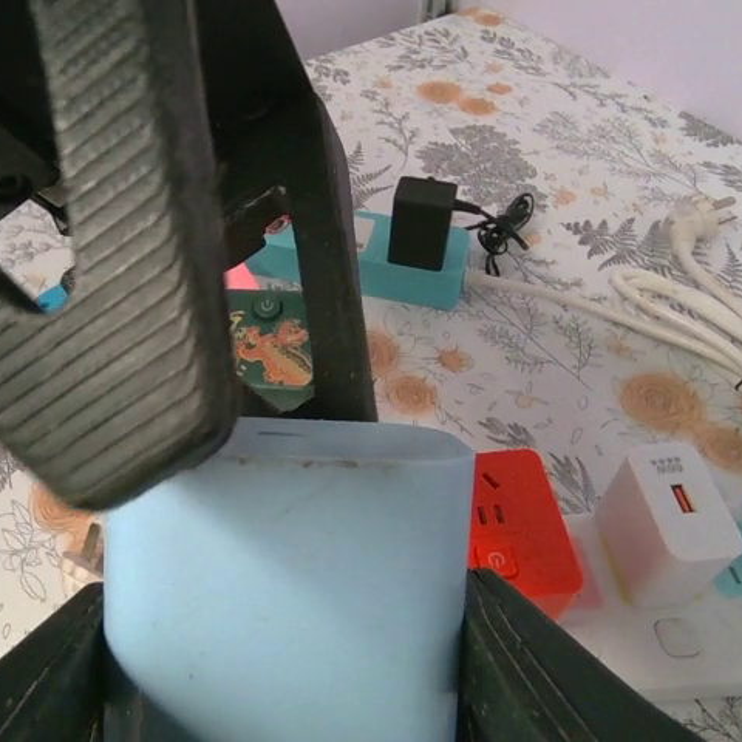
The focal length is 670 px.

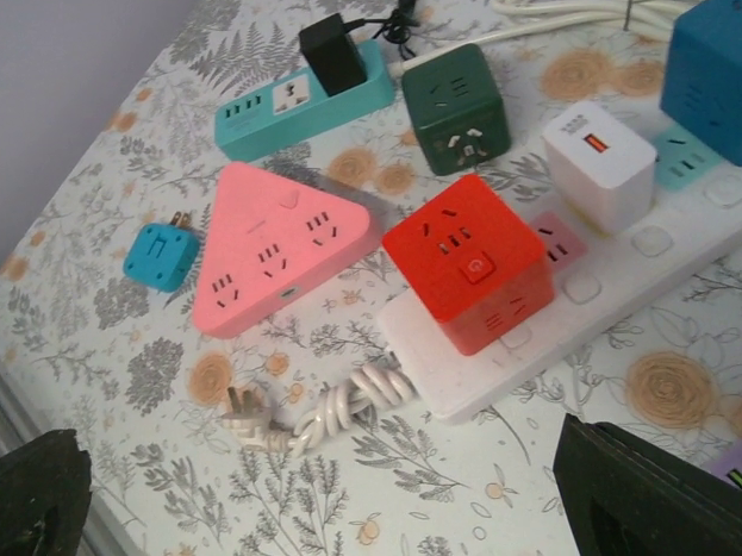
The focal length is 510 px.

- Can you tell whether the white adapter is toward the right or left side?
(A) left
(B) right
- (B) right
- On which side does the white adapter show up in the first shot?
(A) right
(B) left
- (A) right
